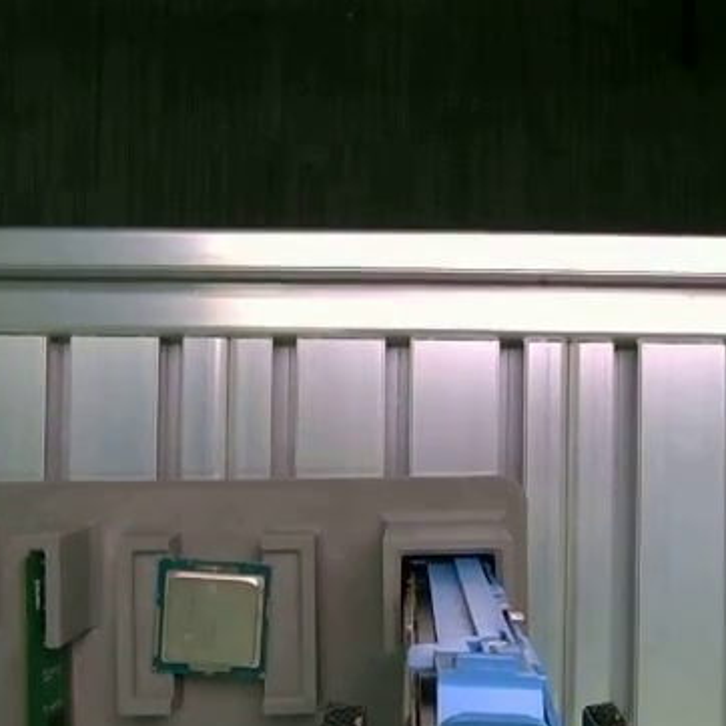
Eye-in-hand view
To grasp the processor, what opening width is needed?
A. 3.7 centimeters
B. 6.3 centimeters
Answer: A. 3.7 centimeters
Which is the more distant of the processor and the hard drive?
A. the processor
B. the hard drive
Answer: A. the processor
